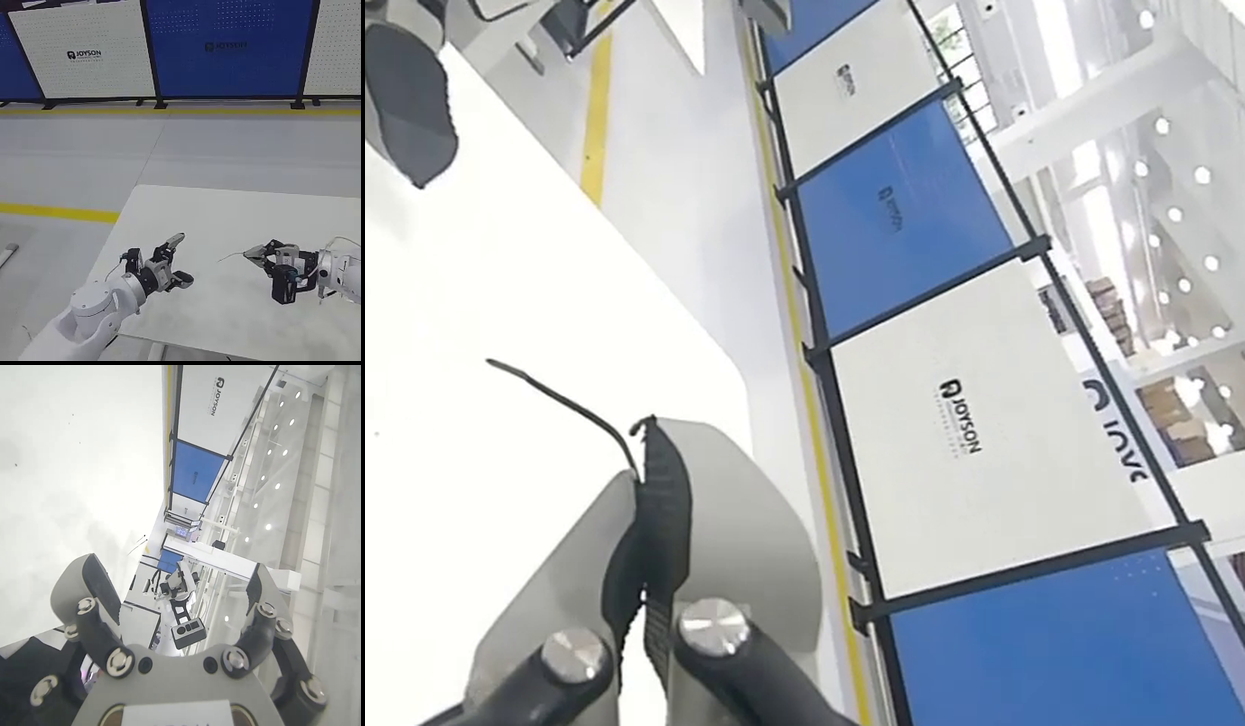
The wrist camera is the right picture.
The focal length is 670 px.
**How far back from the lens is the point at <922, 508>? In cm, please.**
230.2

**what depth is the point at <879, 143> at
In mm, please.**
3366

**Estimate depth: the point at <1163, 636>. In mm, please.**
1802

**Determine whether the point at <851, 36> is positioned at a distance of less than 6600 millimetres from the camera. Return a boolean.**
true

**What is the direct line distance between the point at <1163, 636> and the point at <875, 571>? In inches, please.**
32.4

